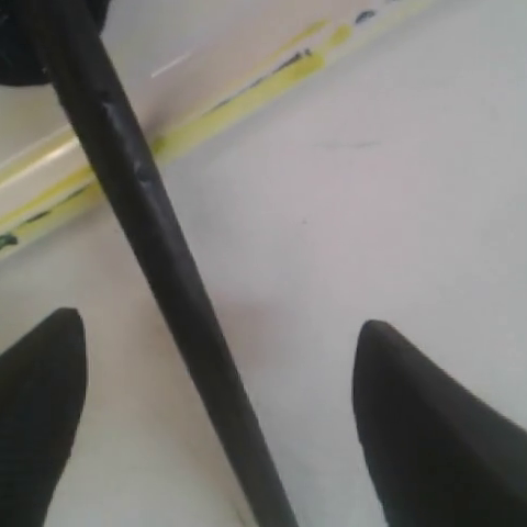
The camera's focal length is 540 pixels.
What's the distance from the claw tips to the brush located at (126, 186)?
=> Around 5.1 centimetres to the brush located at (126, 186).
